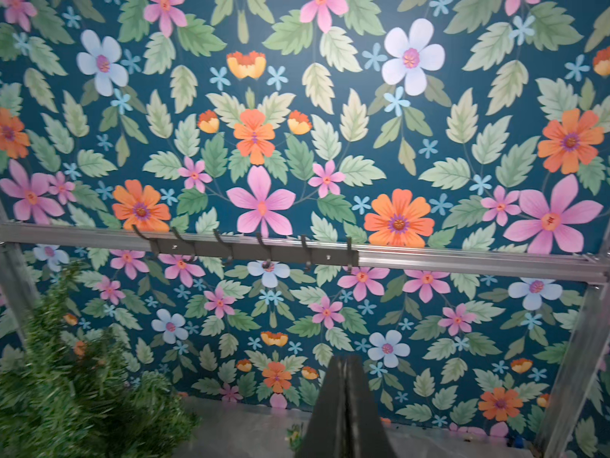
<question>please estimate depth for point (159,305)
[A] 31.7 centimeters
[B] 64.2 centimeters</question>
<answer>B</answer>
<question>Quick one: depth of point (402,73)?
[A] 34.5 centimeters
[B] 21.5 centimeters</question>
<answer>A</answer>
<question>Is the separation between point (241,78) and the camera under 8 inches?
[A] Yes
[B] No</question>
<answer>B</answer>
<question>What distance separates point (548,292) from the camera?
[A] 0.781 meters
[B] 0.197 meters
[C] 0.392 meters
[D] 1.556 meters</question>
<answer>C</answer>
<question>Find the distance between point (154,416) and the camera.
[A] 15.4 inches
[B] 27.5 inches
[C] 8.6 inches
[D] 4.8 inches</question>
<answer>A</answer>
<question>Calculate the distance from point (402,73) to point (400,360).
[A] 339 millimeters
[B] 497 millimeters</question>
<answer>B</answer>
